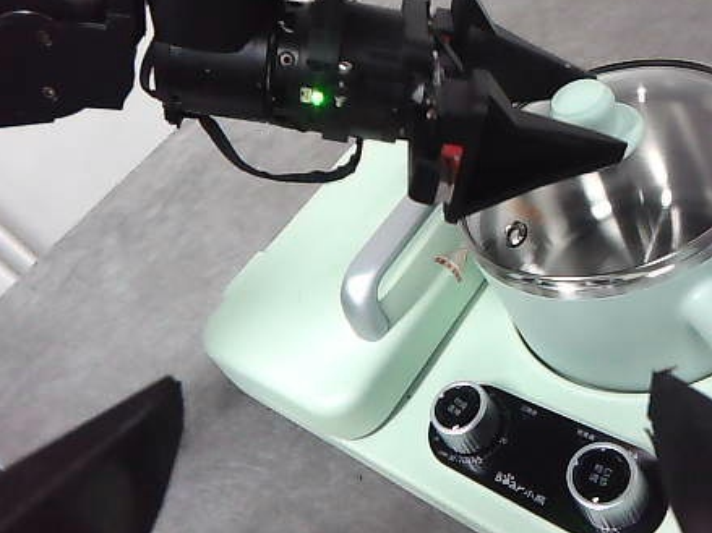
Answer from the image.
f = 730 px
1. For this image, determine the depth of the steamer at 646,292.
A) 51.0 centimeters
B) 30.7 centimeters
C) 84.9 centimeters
B
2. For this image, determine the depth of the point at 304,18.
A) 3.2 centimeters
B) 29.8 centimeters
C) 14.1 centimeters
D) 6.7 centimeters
B
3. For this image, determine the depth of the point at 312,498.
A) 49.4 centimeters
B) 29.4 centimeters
A
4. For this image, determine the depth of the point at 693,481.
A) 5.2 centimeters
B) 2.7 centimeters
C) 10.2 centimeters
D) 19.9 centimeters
C
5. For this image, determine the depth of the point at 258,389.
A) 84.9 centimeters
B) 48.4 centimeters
B
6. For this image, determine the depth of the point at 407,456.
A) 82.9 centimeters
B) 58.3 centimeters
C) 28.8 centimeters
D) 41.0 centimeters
D
